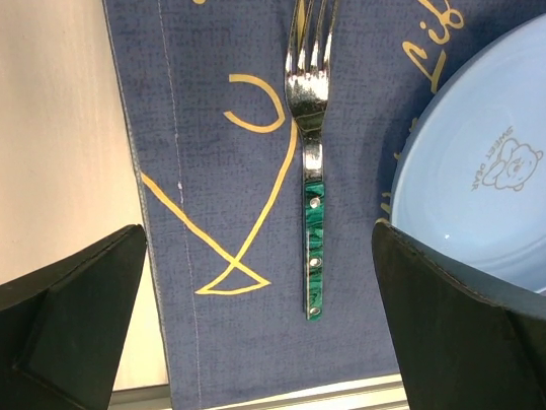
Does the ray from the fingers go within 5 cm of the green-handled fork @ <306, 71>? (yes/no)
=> Yes.
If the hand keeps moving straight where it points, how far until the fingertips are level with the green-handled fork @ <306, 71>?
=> About 9.0 cm.
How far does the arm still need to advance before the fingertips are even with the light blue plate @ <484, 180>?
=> About 8.6 cm.
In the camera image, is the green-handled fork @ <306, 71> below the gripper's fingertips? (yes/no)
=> No.
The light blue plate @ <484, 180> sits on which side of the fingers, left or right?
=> Right.
